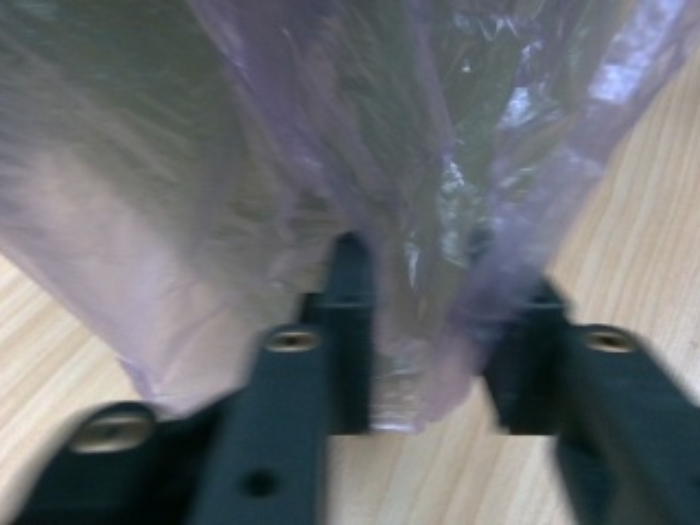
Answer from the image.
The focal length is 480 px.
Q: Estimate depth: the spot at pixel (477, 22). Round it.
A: 0.12 m
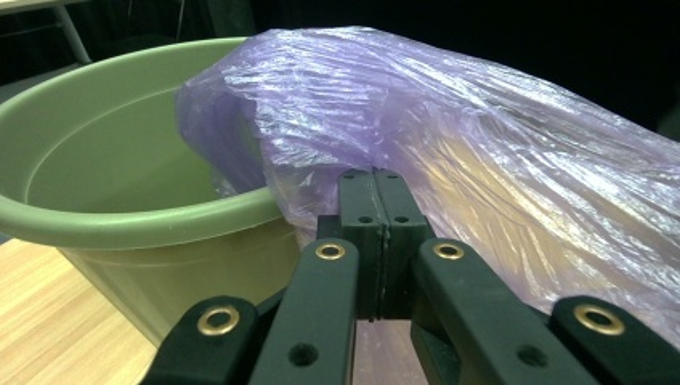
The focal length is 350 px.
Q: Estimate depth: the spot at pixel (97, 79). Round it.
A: 0.23 m
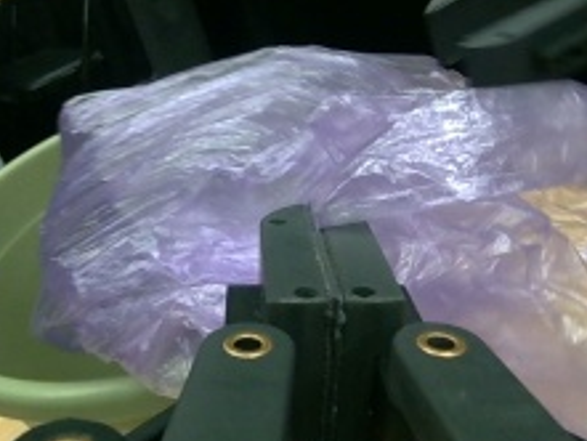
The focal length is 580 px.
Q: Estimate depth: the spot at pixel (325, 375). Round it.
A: 0.09 m
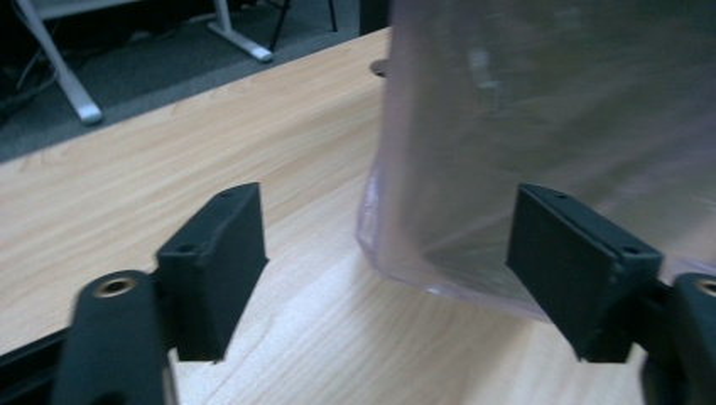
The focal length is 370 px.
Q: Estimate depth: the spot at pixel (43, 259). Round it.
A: 0.23 m
